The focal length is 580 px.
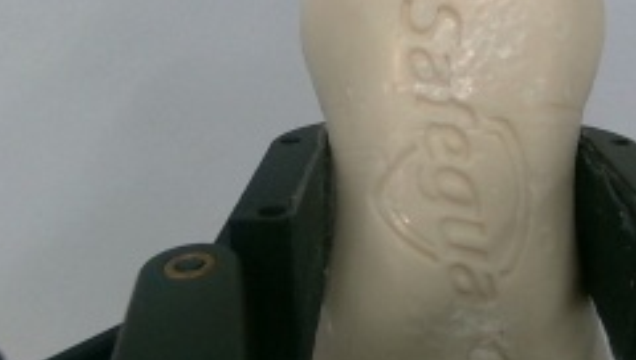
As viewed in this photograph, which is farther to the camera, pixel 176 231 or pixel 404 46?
pixel 176 231

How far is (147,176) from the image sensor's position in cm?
16.7

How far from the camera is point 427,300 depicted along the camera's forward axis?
87mm

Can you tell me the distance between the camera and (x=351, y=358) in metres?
0.092

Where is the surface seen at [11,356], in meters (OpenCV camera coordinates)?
(-0.078, 0.046, 0.161)

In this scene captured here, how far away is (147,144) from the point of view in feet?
0.552

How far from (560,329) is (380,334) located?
0.029 m

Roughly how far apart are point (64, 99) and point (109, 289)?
0.180 feet

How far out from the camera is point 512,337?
0.280 feet

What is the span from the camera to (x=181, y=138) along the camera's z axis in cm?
16.8

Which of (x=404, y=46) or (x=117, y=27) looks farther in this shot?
(x=117, y=27)

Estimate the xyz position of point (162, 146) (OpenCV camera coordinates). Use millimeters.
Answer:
(-42, -9, 168)

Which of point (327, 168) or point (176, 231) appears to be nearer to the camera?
point (327, 168)

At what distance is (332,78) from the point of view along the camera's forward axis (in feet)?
0.317

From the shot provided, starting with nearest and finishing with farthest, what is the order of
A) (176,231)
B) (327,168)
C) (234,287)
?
(234,287)
(327,168)
(176,231)

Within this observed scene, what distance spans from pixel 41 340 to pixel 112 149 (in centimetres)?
5.3

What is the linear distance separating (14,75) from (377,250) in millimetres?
132

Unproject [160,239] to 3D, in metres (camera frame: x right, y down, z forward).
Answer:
(-0.042, 0.016, 0.164)

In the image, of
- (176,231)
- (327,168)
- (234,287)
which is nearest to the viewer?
(234,287)

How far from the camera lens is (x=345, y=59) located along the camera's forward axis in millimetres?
94

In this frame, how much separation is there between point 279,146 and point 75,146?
3.61 inches

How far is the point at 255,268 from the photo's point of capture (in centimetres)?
7.9
